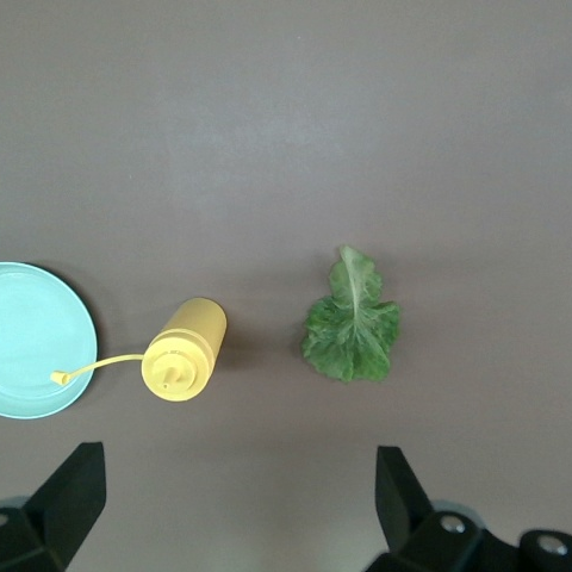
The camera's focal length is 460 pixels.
the green lettuce leaf aperture needed (centimeters) ... 11.0
the green lettuce leaf size along longest axis (centimeters) ... 15.7
distance from camera to the yellow squeeze bottle (centimeters) ... 40.6
range the mint green plate near x=12, y=340 to the green lettuce leaf near x=350, y=328 (centimeters) ... 42.2
the green lettuce leaf depth value (centimeters) ... 55.4
distance from camera to the mint green plate (centimeters) ... 57.6
